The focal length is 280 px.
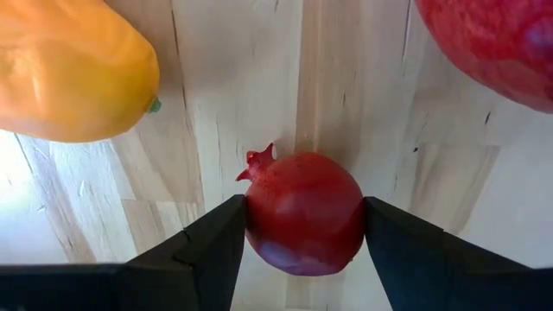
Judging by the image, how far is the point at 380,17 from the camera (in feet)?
0.312

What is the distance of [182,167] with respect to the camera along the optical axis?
0.417 ft

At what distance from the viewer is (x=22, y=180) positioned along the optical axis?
0.133 meters

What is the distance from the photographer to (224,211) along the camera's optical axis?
89mm

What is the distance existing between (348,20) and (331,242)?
7.6 centimetres

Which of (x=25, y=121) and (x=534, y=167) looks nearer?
(x=25, y=121)

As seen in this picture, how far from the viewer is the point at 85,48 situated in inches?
2.90

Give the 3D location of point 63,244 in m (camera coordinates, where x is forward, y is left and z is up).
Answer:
(0.155, 0.121, -0.049)

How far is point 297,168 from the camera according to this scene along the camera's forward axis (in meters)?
0.100

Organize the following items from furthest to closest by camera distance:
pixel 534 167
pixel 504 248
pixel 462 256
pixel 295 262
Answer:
pixel 504 248, pixel 534 167, pixel 295 262, pixel 462 256

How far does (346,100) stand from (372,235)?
2.03 inches

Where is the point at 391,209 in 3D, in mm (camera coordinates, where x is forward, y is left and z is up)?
(91, -37, -17)

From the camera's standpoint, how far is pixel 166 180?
13.1cm

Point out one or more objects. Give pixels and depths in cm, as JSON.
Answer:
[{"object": "big red fruit", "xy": [492, 43], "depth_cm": 5.0}, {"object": "small red pomegranate", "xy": [303, 213], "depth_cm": 9.3}]

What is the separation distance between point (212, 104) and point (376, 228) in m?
0.076

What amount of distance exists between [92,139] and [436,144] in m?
0.129

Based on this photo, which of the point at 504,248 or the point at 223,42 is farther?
the point at 504,248

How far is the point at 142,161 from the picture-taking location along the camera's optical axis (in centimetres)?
12.6
